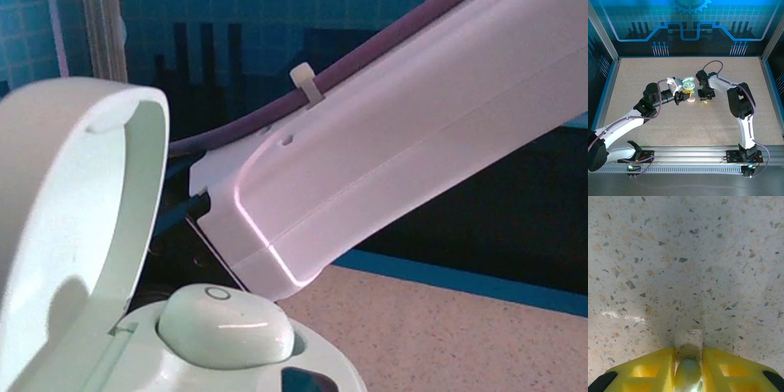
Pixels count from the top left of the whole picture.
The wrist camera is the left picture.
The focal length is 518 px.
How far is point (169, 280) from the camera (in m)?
0.190
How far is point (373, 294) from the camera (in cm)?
63.6
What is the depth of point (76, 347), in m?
0.076
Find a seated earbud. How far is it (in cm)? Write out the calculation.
Location: (226, 323)
Opposite edges: (159, 316), (295, 343)
Size in the image = √((295 - 159)² + (343 - 316)²) = 139 px
True size ≈ 2.0 cm
Distance from the camera = focal length · true size / size in the image = 518 · 2.0 / 139 = 7.5 cm
